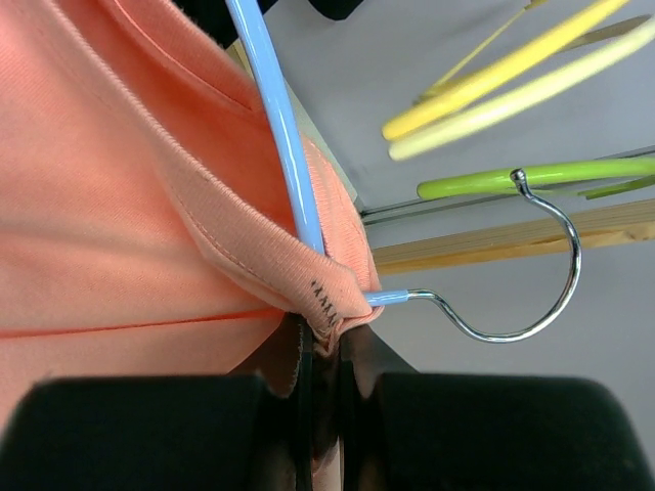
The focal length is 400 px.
<question>ok so point (309, 125) and point (377, 300), which one is further away from the camera in this shot</question>
<answer>Of point (309, 125) and point (377, 300), the one sitting further away is point (309, 125).</answer>
<question>ok so point (24, 55) and point (541, 426), which one is further away from the camera in this shot</question>
<answer>Of point (24, 55) and point (541, 426), the one sitting further away is point (24, 55).</answer>
<question>ok so point (54, 315) and point (490, 351), which one is further away from the camera in this shot</question>
<answer>Of point (54, 315) and point (490, 351), the one sitting further away is point (490, 351).</answer>
<question>Tell me the distance between the camera and point (372, 221). Answer in centimeters.</question>
<answer>The z-distance from the camera to point (372, 221) is 85.1 centimeters.</answer>
